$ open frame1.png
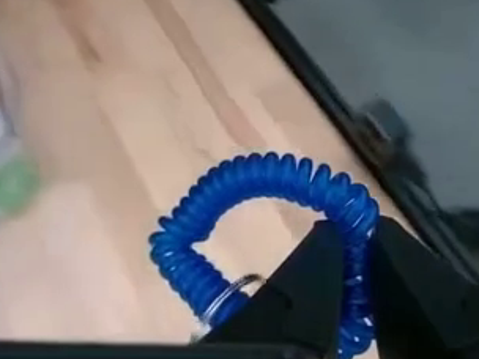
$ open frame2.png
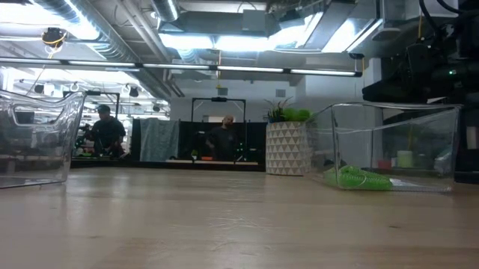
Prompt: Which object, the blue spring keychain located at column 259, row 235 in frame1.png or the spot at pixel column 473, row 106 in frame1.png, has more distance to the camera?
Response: The spot at pixel column 473, row 106 in frame1.png

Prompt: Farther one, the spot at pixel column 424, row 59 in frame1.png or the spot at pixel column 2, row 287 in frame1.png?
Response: The spot at pixel column 424, row 59 in frame1.png

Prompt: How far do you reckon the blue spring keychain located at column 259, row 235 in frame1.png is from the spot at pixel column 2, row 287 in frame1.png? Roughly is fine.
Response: 22 cm

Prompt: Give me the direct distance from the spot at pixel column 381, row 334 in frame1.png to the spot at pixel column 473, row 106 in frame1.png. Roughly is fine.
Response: 171 cm

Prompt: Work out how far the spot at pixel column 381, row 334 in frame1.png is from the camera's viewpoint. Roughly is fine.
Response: 8 cm

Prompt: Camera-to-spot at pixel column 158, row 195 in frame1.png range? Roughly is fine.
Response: 48 cm

